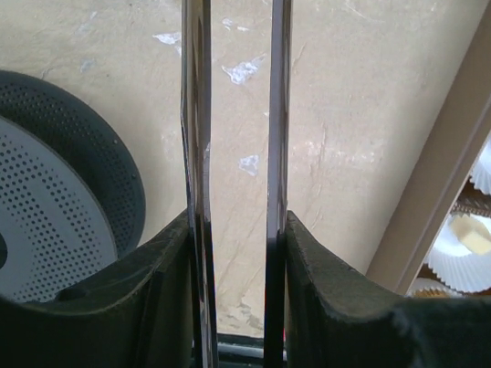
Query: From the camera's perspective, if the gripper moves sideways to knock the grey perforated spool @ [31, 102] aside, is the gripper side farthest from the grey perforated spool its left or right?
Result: right
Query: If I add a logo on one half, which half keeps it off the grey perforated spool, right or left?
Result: right
